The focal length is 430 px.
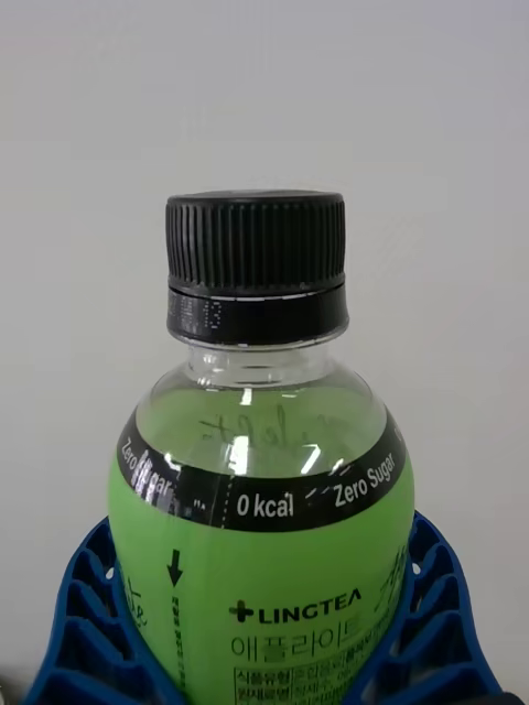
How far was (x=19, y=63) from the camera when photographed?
191 millimetres

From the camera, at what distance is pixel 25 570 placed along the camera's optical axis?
24.3 cm

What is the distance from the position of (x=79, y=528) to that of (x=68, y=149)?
0.191 m

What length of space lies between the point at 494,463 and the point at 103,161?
0.230m

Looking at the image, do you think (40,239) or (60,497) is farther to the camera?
(60,497)

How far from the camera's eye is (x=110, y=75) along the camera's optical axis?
0.188m

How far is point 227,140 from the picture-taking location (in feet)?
0.621

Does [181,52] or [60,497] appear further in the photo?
[60,497]

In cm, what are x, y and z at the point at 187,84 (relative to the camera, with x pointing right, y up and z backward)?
(-3.3, 11.7, -18.6)

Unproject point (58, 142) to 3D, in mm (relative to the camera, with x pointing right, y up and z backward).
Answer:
(-93, 96, -195)

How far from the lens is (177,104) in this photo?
0.188 meters

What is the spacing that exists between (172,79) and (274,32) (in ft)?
0.156

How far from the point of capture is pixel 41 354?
21.4 cm

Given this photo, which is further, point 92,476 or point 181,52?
point 92,476

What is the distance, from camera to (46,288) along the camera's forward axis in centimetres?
20.8

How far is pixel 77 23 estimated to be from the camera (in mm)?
184

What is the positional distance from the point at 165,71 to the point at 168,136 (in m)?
0.027

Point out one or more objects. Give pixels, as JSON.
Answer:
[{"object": "bright green bottle", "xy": [259, 540]}]
